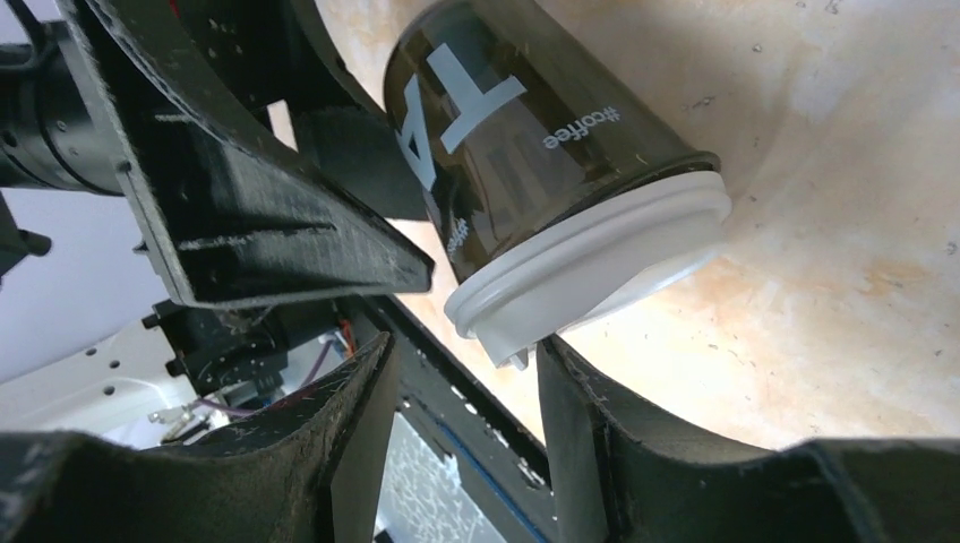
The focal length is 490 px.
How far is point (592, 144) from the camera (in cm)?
11.8
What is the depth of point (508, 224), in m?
0.120
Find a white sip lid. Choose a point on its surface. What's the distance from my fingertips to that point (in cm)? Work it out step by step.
Where the fingertips would meet: at (467, 342), depth ~ 14.9 cm
White sip lid: at (641, 240), depth ~ 11.1 cm
Ahead = object depth - fingertip depth = 11.1 - 14.9 = -3.8 cm
Right of the fingertips ~ 4.1 cm
Down from the fingertips ~ -2.8 cm
Straight-line distance = sqrt(ahead**2 + right**2 + down**2) = sqrt((-3.8)**2 + 4.1**2 + (-2.8)**2) = 6.3 cm
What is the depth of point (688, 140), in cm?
16.0
